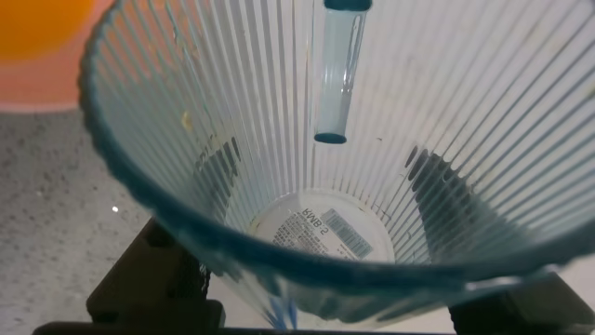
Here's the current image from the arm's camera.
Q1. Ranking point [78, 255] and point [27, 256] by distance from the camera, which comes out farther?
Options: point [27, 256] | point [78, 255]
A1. point [78, 255]

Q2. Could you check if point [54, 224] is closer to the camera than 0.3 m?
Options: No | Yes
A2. Yes

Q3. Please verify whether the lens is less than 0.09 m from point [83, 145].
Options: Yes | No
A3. No

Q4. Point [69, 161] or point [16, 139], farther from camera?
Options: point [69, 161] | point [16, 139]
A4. point [69, 161]

